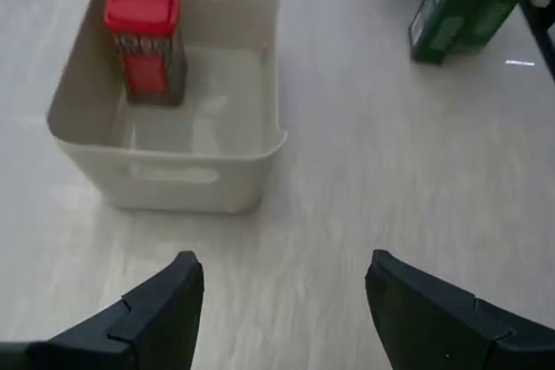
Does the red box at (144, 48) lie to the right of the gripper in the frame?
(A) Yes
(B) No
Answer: (B)
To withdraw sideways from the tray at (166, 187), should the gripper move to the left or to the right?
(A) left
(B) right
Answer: (B)
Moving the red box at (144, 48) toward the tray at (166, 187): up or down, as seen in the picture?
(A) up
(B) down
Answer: (B)
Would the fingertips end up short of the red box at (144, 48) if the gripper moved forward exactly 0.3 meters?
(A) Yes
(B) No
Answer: (B)
